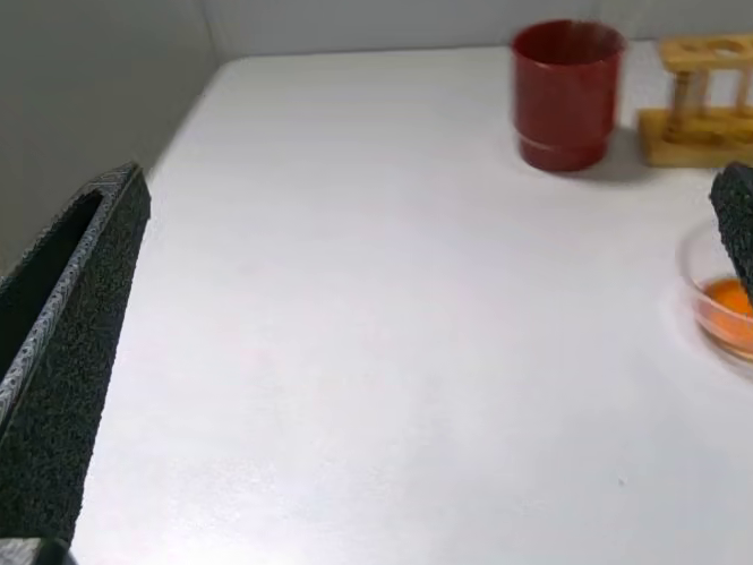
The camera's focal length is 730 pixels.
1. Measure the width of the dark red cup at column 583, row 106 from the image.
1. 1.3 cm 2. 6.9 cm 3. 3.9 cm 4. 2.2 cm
2
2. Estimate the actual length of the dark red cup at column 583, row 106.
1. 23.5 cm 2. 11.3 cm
2
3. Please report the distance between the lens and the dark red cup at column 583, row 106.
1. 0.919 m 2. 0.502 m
2
